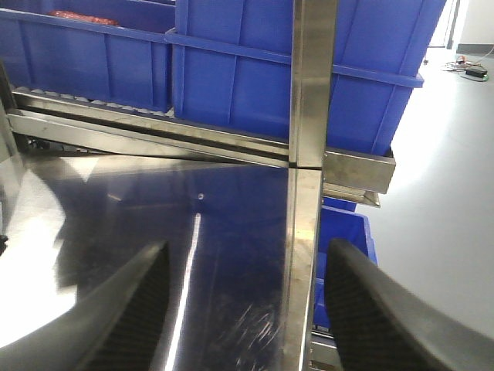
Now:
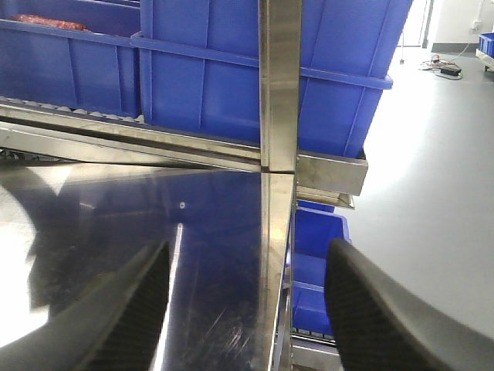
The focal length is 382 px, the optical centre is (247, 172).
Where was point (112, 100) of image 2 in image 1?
[143, 95]
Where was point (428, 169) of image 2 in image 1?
[450, 172]
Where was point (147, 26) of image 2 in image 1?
[181, 23]
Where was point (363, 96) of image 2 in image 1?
[394, 94]
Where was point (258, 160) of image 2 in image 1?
[286, 156]
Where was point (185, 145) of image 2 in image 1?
[214, 140]
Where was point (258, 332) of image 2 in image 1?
[290, 320]
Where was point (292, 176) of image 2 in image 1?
[320, 172]
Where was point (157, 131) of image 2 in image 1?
[187, 125]
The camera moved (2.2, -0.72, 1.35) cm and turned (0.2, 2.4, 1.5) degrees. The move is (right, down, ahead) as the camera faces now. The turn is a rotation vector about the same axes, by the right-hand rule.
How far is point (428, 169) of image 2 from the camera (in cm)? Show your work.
Match in image 1: (450, 172)
Lens distortion: small
With the camera's turn undone = (450, 172) rotated by (-0.2, -2.4, -1.5) degrees = (430, 168)
Shift in x = 430 - 428 = 2 px, too small to triangulate
Depth by eye ≈ 223.4 cm
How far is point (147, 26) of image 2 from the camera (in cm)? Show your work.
Match in image 1: (181, 23)
Lens distortion: small
With the camera's turn undone = (181, 23) rotated by (-0.2, -2.4, -1.5) degrees = (161, 25)
Shift in x = 161 - 147 = 14 px
Pixels from centre = 161 - 247 = -86 px
Depth = (focal length × move right - pixels from centre × move ahead) / shift = (382 × 2.2 - (-86) × 1.35) / 14 = (840.4 - (-116.1)) / 14 = 956.5 / 14 = 68.3 cm
